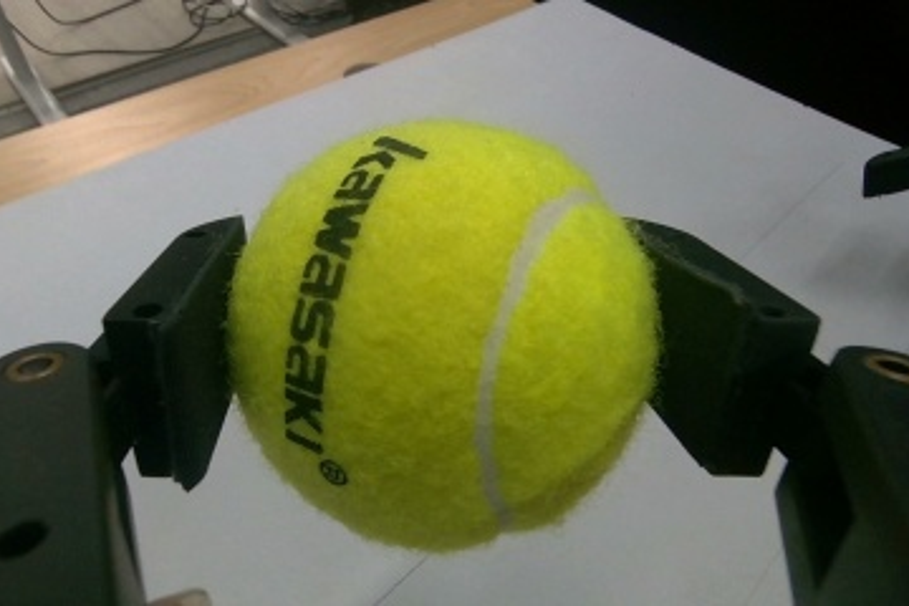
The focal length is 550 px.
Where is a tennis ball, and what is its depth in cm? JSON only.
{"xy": [443, 309], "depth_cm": 6.8}
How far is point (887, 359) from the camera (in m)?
0.07
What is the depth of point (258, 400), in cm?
8.2
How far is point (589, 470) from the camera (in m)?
0.08
